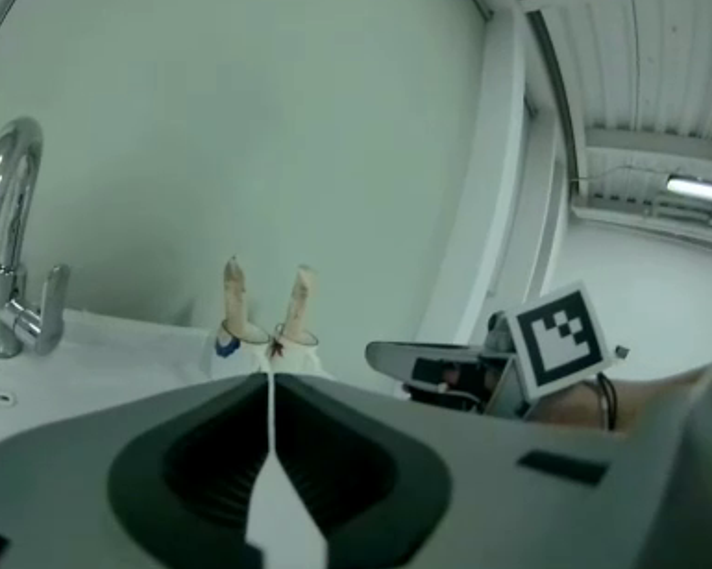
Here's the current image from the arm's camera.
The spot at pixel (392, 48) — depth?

70.4 centimeters

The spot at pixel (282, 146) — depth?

54.7 centimeters

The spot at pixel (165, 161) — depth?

38.2 centimeters

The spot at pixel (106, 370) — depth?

25.6 centimeters

